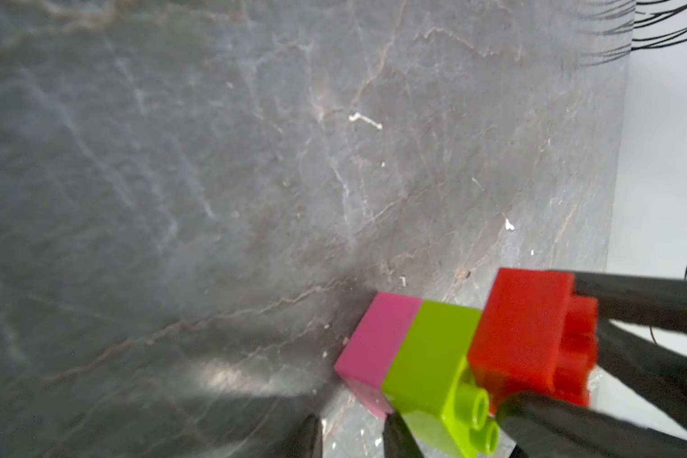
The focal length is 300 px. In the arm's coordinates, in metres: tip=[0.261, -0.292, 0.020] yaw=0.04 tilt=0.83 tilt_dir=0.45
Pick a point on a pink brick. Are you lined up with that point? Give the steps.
Pink brick: at (367, 356)
Spot straight below the gripper: (327, 411)
Gap right in the image ≈ 0.008 m
Gap up in the image ≈ 0.020 m
Image right, in the arm's axes = (cos(yaw), sin(yaw)) = (cos(0.04), sin(0.04)) = (0.999, 0.040)
Image up, in the arm's axes = (-sin(yaw), cos(yaw)) = (-0.040, 0.999)
Move = gap right × image right + gap up × image up = 0.008 × (0.999, 0.040) + 0.020 × (-0.040, 0.999) = (0.007, 0.020) m
New position = tip + move = (0.261, -0.292) + (0.007, 0.020) = (0.268, -0.272) m
Length of the move = √(0.007² + 0.020²) = 0.021 m
Lined up (within 0.02 m)? 0.021 ≥ 0.02, so no
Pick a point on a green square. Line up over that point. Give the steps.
Green square: at (431, 388)
Spot straight below the gripper: (327, 411)
Gap right in the image ≈ 0.008 m
Gap up in the image ≈ 0.020 m
Image right, in the arm's axes = (cos(yaw), sin(yaw)) = (cos(0.04), sin(0.04)) = (0.999, 0.040)
Image up, in the arm's axes = (-sin(yaw), cos(yaw)) = (-0.040, 0.999)
Move = gap right × image right + gap up × image up = 0.008 × (0.999, 0.040) + 0.020 × (-0.040, 0.999) = (0.007, 0.020) m
New position = tip + move = (0.261, -0.292) + (0.007, 0.020) = (0.268, -0.272) m
Length of the move = √(0.007² + 0.020²) = 0.021 m
Lined up before moving (within 0.02 m)? 0.021 ≥ 0.02, so no
